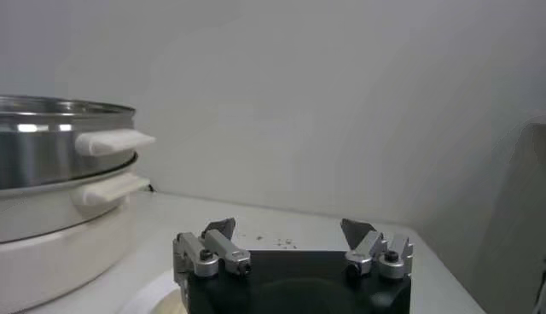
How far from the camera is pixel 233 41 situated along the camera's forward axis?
1.977 ft

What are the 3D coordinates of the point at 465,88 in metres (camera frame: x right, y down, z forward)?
(0.376, -0.139, 0.550)

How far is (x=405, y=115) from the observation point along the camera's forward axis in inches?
22.73

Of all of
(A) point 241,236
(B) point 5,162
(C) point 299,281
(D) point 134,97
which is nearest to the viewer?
(C) point 299,281

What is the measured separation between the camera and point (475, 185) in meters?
0.589

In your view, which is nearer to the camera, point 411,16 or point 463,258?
point 411,16

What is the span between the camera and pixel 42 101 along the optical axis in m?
0.474

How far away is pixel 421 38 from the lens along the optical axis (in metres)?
0.542

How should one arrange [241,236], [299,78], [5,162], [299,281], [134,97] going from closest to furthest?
[299,281], [5,162], [241,236], [299,78], [134,97]

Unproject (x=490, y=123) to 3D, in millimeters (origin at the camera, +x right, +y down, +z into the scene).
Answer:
(433, -70, 558)

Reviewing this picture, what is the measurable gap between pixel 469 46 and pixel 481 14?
0.189 feet

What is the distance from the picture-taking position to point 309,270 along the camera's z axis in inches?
5.80

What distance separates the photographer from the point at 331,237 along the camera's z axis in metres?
0.573

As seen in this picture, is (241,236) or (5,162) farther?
(241,236)

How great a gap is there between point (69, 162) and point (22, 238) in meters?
0.088

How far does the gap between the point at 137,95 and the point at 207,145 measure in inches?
8.06

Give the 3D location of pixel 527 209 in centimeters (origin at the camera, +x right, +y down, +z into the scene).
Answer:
(52.9, 10.8, 58.3)

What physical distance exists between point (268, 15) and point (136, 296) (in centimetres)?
54.4

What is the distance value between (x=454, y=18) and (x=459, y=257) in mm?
506

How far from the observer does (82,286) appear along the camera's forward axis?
361mm

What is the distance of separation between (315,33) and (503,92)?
1.275 feet

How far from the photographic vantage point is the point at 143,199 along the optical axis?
0.653 metres

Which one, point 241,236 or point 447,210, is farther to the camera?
point 447,210
